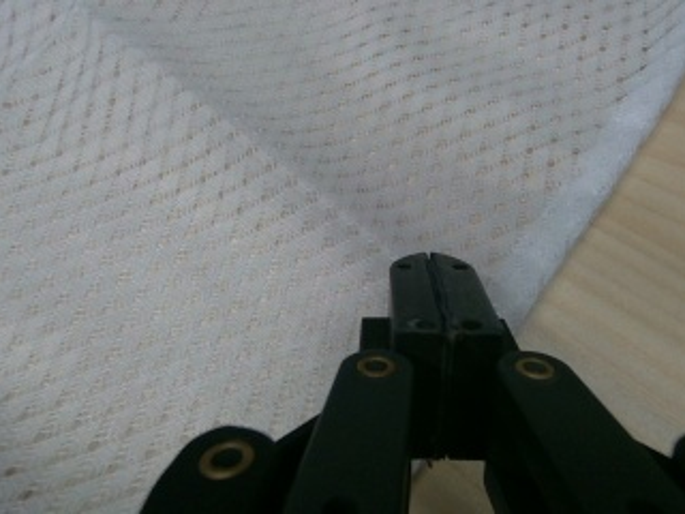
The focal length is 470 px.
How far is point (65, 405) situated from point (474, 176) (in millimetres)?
115

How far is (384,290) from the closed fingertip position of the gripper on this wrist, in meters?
0.009

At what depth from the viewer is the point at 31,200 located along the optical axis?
0.132 metres

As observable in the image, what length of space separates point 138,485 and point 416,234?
86mm

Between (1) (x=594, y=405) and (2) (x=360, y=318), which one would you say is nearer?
(1) (x=594, y=405)

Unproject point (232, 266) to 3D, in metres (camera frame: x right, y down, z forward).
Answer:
(-0.028, 0.002, 0.121)

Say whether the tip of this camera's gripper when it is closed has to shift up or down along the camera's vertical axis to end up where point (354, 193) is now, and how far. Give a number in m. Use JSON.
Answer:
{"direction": "up", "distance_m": 0.023}

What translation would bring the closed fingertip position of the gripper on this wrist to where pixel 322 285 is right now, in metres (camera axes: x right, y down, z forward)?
(-0.023, 0.001, 0.006)

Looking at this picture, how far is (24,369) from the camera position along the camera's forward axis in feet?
0.378

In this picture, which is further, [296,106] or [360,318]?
[296,106]

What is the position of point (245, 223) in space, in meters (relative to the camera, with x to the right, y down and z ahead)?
(-0.025, -0.009, 0.125)

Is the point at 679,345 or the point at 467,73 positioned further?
the point at 467,73

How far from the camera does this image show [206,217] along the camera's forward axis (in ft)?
0.416

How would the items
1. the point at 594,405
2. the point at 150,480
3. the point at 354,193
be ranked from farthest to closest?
the point at 354,193 → the point at 150,480 → the point at 594,405

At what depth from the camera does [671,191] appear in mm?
124

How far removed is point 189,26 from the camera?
151 mm

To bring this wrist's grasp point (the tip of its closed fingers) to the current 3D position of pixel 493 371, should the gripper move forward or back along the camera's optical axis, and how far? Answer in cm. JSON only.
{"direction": "back", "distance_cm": 3.9}

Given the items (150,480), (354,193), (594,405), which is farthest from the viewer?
(354,193)

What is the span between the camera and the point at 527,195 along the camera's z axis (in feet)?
0.401

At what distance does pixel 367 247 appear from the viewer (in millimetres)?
120

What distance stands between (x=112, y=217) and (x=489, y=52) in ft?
0.396

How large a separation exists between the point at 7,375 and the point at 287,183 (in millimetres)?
80

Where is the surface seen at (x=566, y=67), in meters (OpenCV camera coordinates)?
(0.070, -0.059, 0.139)

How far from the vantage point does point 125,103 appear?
141mm

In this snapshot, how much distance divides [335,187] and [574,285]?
0.224 feet

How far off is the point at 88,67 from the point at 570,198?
0.148m

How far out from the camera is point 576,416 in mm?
58
